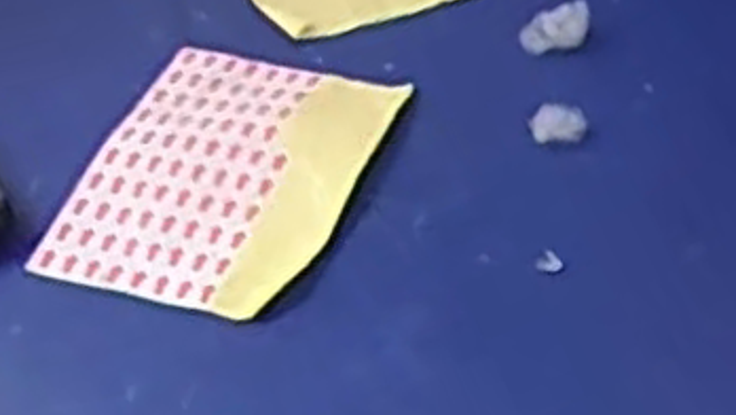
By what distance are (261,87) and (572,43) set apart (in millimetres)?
121

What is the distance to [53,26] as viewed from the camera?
23.58 inches

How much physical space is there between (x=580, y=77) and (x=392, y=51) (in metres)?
0.077

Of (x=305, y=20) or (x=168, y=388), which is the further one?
(x=305, y=20)

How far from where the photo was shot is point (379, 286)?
0.474 meters

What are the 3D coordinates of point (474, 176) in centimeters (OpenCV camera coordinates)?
(3.9, -1.1, 51.2)

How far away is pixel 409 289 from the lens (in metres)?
0.473

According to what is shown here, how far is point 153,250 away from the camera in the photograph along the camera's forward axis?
50.0cm

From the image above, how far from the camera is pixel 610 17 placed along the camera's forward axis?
1.824ft

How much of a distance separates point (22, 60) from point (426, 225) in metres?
0.197

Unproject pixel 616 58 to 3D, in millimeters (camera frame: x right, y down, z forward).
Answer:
(96, -58, 543)

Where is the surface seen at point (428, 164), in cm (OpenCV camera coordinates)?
(2.2, -1.6, 51.6)

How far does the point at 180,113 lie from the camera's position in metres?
0.540

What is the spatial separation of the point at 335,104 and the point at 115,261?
102 millimetres

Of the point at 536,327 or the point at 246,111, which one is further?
the point at 246,111

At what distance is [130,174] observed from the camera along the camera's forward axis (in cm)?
52.2

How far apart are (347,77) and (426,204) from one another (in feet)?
0.248

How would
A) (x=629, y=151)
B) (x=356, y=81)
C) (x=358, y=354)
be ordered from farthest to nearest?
1. (x=356, y=81)
2. (x=629, y=151)
3. (x=358, y=354)

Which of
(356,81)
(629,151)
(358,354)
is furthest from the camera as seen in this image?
(356,81)

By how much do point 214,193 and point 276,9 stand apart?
0.097 meters

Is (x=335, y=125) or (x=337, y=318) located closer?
(x=337, y=318)

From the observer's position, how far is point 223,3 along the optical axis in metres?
0.589

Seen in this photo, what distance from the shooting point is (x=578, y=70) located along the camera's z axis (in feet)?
1.789
